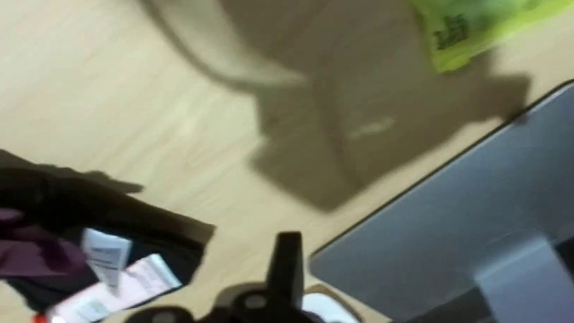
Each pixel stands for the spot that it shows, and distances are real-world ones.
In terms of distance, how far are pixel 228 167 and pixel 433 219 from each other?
159 millimetres

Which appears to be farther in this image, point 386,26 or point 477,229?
point 477,229

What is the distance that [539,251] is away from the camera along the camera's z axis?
0.410 m

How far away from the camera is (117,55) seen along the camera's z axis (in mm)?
273

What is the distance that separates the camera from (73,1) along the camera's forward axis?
25.3 cm

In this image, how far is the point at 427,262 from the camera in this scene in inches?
16.40

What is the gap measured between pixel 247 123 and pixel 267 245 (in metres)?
0.115

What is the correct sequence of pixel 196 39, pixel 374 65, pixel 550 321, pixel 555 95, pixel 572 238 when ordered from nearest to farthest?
1. pixel 196 39
2. pixel 374 65
3. pixel 555 95
4. pixel 550 321
5. pixel 572 238

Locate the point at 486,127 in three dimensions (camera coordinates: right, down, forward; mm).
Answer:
(132, -23, 333)

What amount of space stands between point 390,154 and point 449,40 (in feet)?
0.302

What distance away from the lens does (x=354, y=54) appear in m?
0.288

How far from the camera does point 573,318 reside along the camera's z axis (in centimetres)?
36.0

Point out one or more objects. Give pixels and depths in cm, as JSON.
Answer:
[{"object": "red-capped tube", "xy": [117, 295], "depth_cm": 32.1}]

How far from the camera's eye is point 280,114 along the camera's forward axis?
1.014 ft

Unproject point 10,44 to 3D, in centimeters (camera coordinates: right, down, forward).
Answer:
(-12.8, -5.4, 26.4)

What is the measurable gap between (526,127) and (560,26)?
0.069m

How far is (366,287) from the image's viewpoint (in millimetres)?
430

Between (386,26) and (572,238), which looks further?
(572,238)
